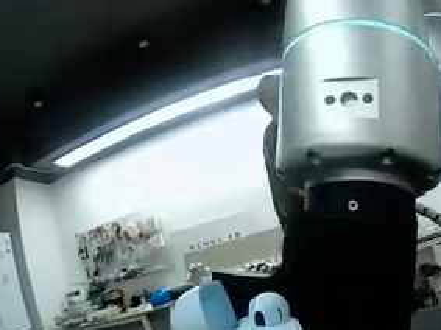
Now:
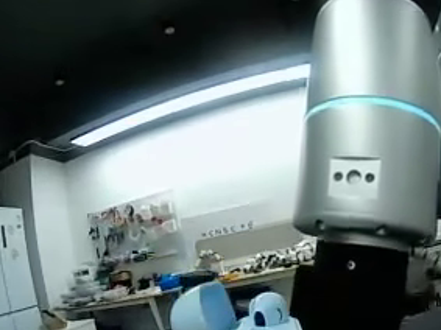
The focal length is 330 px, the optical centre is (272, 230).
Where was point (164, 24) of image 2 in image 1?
[137, 37]
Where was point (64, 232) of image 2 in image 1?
[53, 254]
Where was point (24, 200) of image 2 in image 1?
[11, 224]
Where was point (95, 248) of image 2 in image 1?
[85, 268]
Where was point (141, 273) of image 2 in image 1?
[131, 290]
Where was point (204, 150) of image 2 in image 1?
[187, 162]
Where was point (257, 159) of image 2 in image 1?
[240, 167]
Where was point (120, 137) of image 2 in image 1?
[102, 155]
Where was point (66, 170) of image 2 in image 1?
[51, 192]
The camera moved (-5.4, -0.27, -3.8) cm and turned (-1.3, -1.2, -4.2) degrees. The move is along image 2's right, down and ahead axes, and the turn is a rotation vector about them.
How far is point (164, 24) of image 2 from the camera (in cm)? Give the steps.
Match in image 1: (137, 37)
Lens distortion: too large to triangulate
Depth by eye ≈ 265.8 cm
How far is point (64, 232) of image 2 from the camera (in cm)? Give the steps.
Match in image 1: (53, 254)
Lens distortion: too large to triangulate
Depth by eye ≈ 340.5 cm
